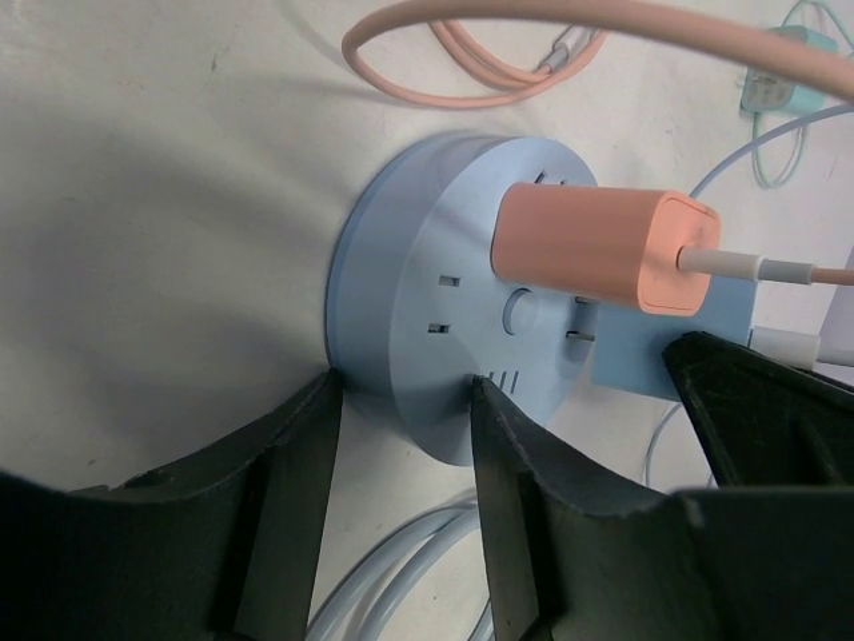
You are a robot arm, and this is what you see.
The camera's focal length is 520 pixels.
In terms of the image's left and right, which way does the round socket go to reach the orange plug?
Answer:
Right
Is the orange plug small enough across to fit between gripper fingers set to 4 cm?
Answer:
Yes
